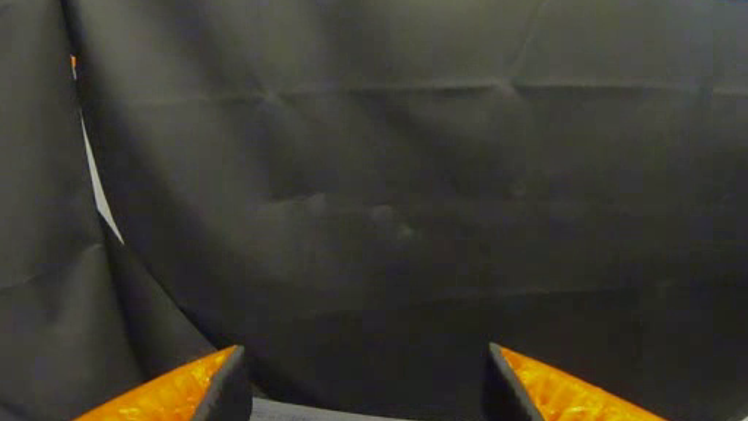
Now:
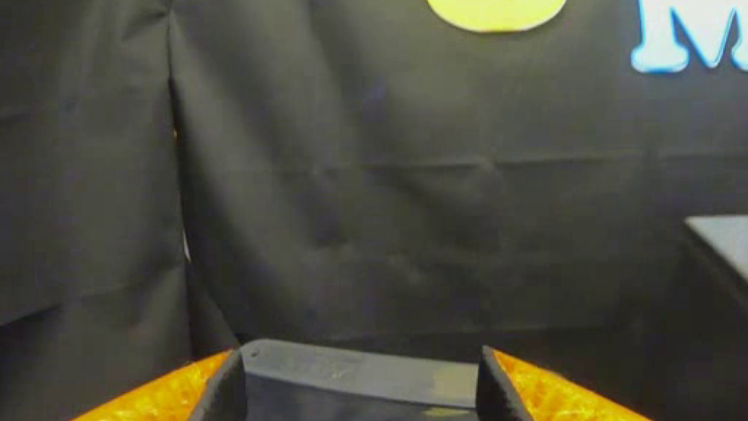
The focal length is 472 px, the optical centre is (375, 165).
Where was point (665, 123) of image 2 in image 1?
[725, 55]
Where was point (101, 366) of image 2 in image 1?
[25, 379]
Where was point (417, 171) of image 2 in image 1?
[411, 99]
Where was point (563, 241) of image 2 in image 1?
[595, 194]
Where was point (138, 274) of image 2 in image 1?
[45, 256]
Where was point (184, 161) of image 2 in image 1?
[89, 95]
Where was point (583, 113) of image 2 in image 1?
[633, 31]
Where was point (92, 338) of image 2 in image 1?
[6, 348]
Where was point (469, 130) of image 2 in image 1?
[485, 44]
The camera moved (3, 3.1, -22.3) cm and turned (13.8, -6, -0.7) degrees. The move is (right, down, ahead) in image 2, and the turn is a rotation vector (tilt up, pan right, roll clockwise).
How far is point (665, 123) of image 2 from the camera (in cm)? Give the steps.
Same point in image 1: (725, 55)
Lens distortion: too large to triangulate
Depth ≈ 67.3 cm
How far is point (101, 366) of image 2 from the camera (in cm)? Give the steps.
Same point in image 1: (25, 379)
Lens distortion: too large to triangulate
Depth ≈ 58.2 cm
